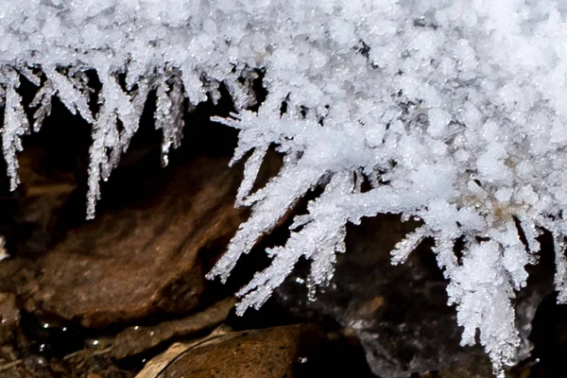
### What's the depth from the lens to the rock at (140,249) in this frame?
0.36 m

